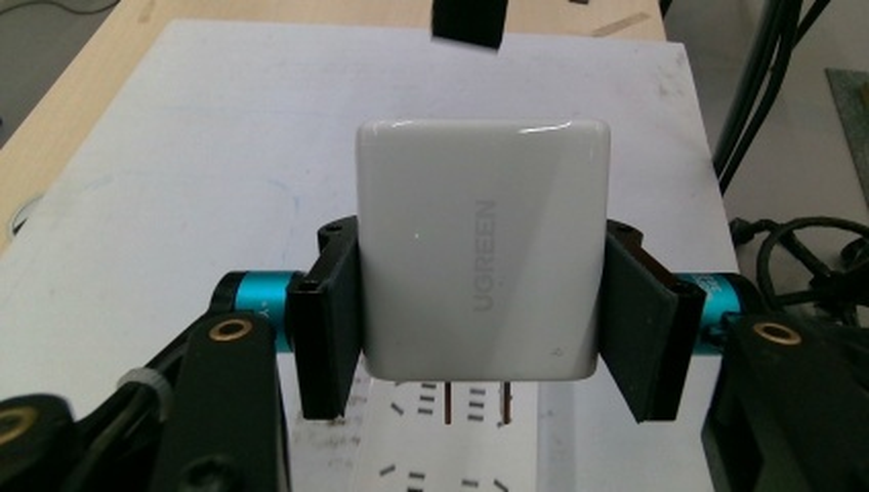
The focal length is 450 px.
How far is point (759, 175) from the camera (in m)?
1.233
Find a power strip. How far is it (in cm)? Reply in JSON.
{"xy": [472, 456], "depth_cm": 21.1}
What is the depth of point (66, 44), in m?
1.510
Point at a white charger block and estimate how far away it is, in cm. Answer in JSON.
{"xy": [484, 189], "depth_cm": 8.5}
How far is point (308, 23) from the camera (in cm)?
43.6
